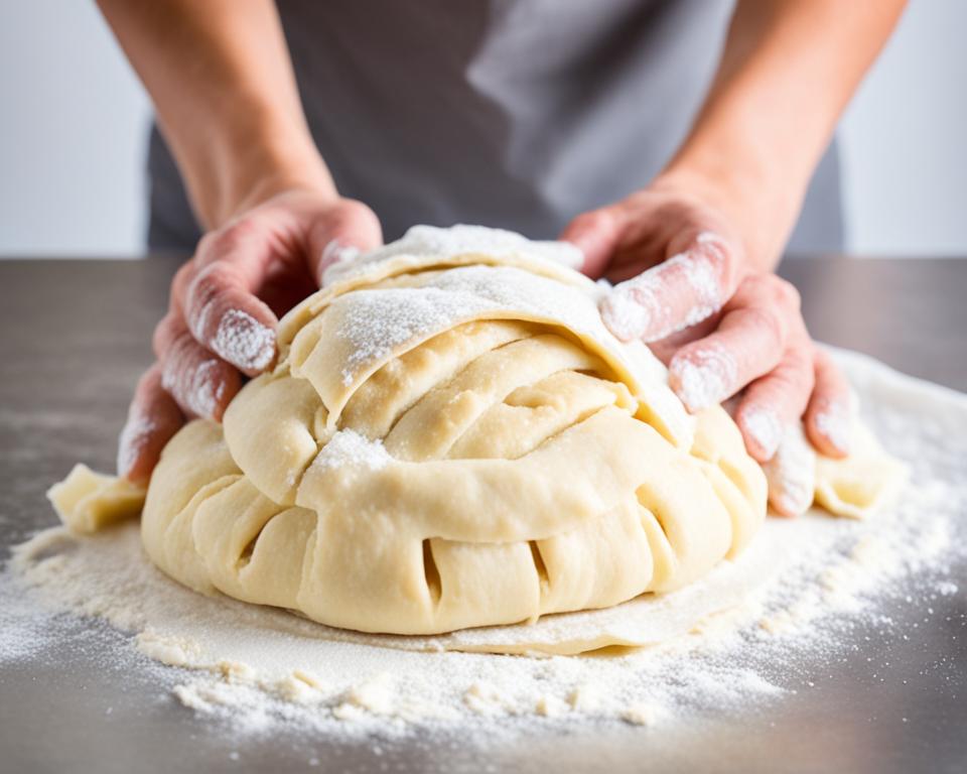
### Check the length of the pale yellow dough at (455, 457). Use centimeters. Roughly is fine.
about 30 centimeters

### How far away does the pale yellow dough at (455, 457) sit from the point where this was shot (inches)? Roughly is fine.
about 29 inches

